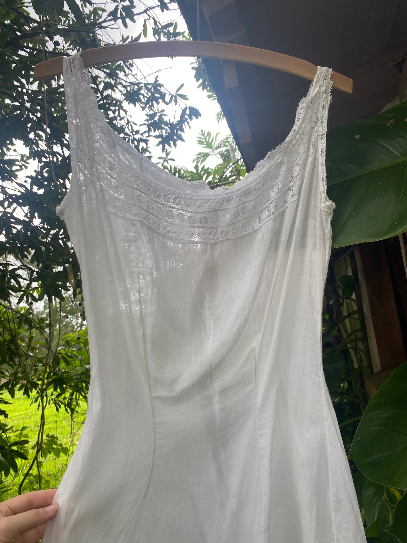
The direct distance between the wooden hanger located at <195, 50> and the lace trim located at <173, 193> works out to 18.7 cm.
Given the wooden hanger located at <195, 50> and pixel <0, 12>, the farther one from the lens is pixel <0, 12>.
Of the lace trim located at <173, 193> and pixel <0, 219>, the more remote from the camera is pixel <0, 219>.
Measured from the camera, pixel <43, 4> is 69.4 cm away.
